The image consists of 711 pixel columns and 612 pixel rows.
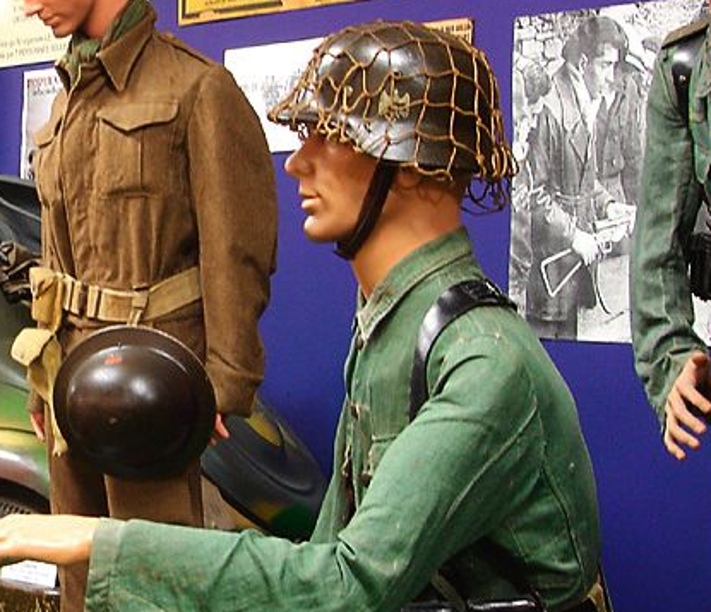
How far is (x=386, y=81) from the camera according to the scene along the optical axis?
2126 mm

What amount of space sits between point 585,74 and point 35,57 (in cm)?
284

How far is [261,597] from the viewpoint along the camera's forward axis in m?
1.78

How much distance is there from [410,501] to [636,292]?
4.48ft

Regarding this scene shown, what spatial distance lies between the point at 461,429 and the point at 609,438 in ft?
10.1

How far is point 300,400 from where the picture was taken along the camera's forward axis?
581 cm

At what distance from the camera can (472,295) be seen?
2044 millimetres

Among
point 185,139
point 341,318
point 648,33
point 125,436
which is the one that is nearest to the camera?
point 125,436

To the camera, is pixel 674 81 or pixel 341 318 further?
pixel 341 318

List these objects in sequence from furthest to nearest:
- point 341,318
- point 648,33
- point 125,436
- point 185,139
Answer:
point 341,318 > point 648,33 > point 185,139 > point 125,436

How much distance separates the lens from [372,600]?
179 centimetres

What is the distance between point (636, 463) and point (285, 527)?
1.05 meters

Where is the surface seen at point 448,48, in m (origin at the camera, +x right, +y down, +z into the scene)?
(0.12, -0.34, 2.17)

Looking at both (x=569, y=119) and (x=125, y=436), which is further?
(x=569, y=119)

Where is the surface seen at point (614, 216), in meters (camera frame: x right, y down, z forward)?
(0.75, -0.26, 4.81)

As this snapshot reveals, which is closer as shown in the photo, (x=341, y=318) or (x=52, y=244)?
(x=52, y=244)

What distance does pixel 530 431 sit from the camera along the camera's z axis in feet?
6.40

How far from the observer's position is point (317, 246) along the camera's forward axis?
569cm

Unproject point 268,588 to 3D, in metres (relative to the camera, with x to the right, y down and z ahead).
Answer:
(-0.09, 0.31, 1.79)

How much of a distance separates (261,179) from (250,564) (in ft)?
6.25

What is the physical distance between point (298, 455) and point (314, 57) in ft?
9.09

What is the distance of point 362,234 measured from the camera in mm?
2153

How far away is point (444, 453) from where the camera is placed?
1.86 m
